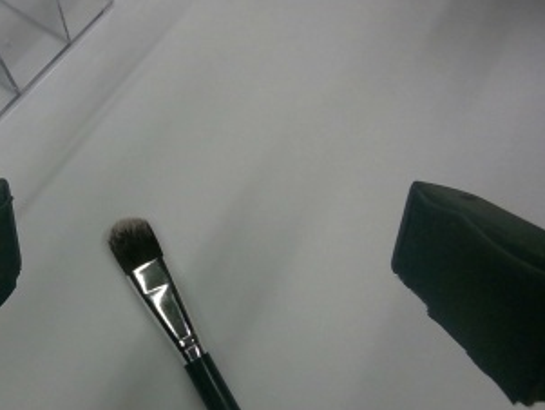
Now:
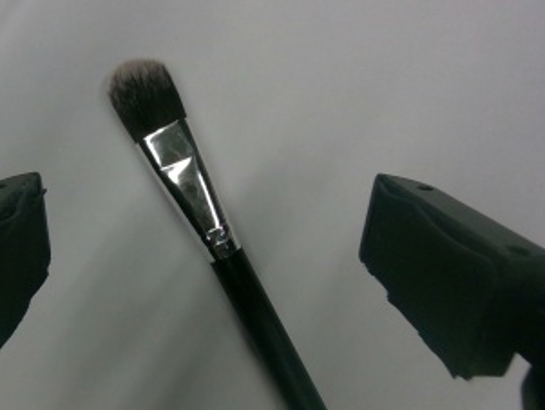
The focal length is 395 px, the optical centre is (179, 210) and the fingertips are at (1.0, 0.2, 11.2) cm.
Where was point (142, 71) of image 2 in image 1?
[131, 225]
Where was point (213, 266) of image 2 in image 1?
[186, 368]
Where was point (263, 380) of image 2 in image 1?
out of view
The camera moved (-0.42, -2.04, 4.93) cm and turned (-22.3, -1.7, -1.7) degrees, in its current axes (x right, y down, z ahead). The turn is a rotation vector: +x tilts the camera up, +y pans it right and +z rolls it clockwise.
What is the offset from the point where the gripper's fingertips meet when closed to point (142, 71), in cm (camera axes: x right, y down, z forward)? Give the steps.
Match in image 1: (131, 225)
Lens distortion: small
Without the rotation = (131, 225) rotated by (22.3, 1.7, 1.7) degrees = (142, 64)
Parallax in y = 64 - 71 = -7 px, too small to triangulate
Estimated depth: about 13.2 cm
Right of the camera = (x - centre x) * depth / focal length = (142 - 179) * 13.2 / 395 = -1.2 cm
Down from the camera = (y - centre y) * depth / focal length = (71 - 210) * 13.2 / 395 = -4.6 cm
Offset = (right, down, depth) - fingertips = (-1.2, -4.6, 13.2) - (1.0, 0.2, 11.2) = (-2.2, -4.8, 2.0) cm
Between the fingers? no
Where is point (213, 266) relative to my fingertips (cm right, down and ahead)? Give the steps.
Match in image 1: (186, 368)
Lens distortion: small
Without the rotation = (186, 368) rotated by (22.3, 1.7, 1.7) degrees = (195, 207)
Parallax in y = 207 - 266 = -59 px
Pixels from centre = 207 - 210 = -3 px
Depth = (focal length * move down - pixels from centre * move ahead) / parallax = (395 * (-2.04) - (-3) * 4.93) / (-59) = (-805.8 - (-14.79)) / (-59) = -791.01 / (-59) = 13.4 cm
Right of the camera = (x - centre x) * depth / focal length = (213 - 179) * 13.4 / 395 = 1.2 cm
Down from the camera = (y - centre y) * depth / focal length = (266 - 210) * 13.4 / 395 = 1.9 cm
Offset = (right, down, depth) - fingertips = (1.2, 1.9, 13.4) - (1.0, 0.2, 11.2) = (0.2, 1.7, 2.2) cm
Between the fingers? no
